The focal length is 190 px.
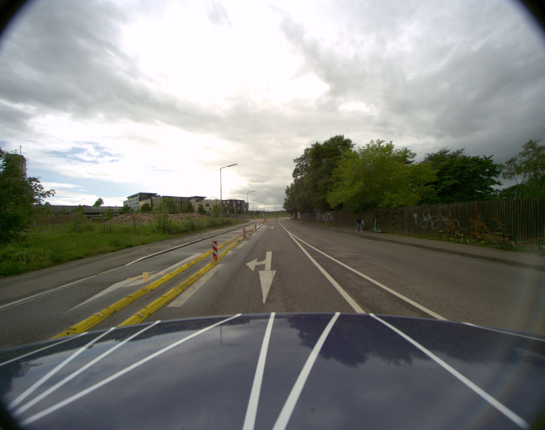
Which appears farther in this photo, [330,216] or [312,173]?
[312,173]

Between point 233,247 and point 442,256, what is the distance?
31.0 feet

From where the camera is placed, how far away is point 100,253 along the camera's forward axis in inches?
323

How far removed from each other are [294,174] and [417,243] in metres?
28.9

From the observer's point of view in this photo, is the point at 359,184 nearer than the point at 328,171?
Yes

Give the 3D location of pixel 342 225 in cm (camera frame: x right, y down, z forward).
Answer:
(854, 102, 2378)

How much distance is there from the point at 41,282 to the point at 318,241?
37.8ft

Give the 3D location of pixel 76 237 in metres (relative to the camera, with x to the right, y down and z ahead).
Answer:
(-14.59, 1.54, 14.20)

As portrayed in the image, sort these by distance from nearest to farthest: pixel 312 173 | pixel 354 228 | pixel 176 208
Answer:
pixel 354 228 → pixel 312 173 → pixel 176 208

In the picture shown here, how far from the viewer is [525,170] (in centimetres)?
4770

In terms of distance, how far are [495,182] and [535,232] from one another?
194ft

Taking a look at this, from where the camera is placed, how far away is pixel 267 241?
1256cm

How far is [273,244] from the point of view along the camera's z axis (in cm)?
1098

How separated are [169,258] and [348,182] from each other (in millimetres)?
15020

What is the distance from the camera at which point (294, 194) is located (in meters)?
40.0

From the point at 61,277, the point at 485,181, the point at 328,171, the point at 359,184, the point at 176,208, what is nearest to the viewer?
the point at 61,277

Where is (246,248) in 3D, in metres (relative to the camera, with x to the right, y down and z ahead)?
(-1.42, 1.63, 10.01)

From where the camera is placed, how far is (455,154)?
50.9m

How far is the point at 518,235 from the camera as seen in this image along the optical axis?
7.67 meters

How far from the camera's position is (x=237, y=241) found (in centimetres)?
1181

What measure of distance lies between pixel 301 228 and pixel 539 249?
58.5 feet

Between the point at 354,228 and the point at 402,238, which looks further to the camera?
the point at 354,228

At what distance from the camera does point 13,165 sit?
1043cm
